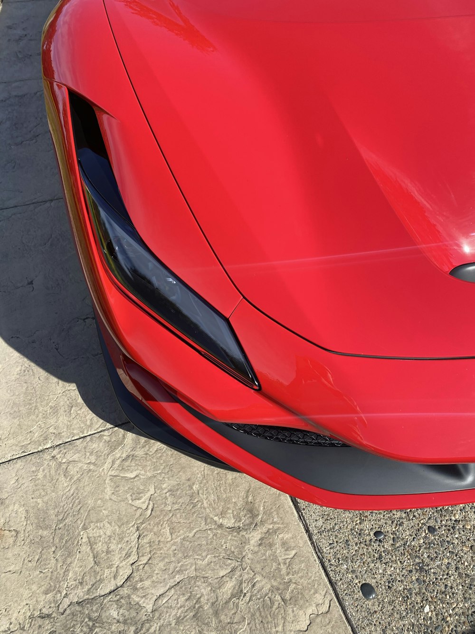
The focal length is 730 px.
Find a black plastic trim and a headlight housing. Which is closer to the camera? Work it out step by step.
Black plastic trim: pixel (153, 421), depth: about 160.8 cm
Headlight housing: pixel (143, 260), depth: about 142.0 cm
Comparison: 142.0 < 160.8
Closer: headlight housing
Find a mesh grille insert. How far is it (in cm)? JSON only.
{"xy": [288, 435], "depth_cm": 150.2}
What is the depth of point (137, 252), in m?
1.425
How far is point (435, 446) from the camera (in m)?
1.332
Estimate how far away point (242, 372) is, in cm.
137.0
